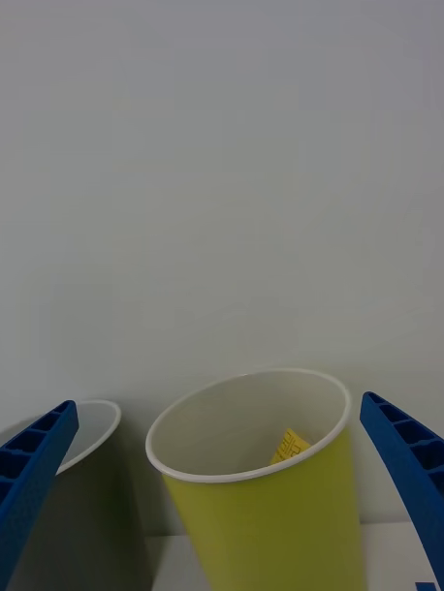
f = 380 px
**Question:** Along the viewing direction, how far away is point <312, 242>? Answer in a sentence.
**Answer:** Point <312, 242> sits about 42.6 cm away.

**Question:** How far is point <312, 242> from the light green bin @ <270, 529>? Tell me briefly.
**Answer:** Roughly 28.3 cm.

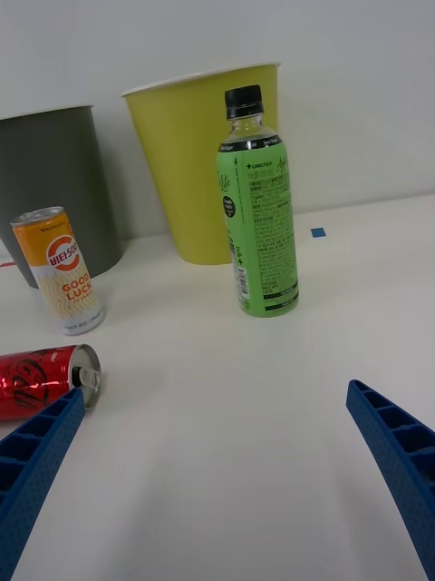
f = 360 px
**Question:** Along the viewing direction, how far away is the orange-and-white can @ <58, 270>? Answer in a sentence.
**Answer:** The orange-and-white can @ <58, 270> sits about 36.2 cm away.

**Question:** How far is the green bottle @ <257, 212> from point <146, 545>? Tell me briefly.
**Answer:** Roughly 24.8 cm.

